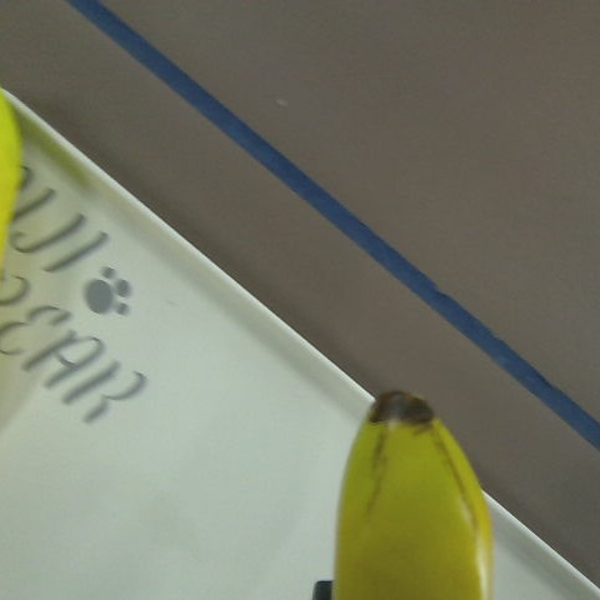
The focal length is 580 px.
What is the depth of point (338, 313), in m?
0.261
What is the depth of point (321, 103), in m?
0.273
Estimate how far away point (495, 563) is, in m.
0.254
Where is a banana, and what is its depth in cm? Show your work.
Position in the image: (415, 525)
Opposite edges: (341, 495), (483, 495)
Span in pixels = 483 - 341 = 142 px
Physical span ≈ 3.0 cm
Distance from the camera = focal length · physical span / span in pixels = 580 · 3.0 / 142 = 12.3 cm
